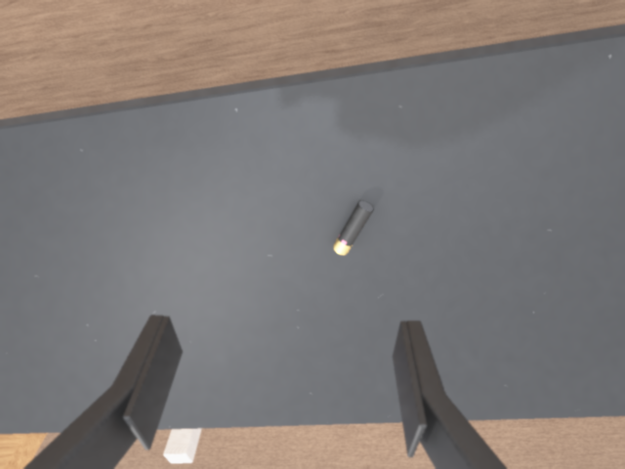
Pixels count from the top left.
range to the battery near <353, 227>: 16.0 inches
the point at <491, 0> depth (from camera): 42.8 inches
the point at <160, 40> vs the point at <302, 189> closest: The point at <302, 189>
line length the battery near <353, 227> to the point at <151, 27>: 44.4 inches
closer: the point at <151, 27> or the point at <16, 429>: The point at <16, 429>
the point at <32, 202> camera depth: 16.8 inches
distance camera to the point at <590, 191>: 15.2 inches
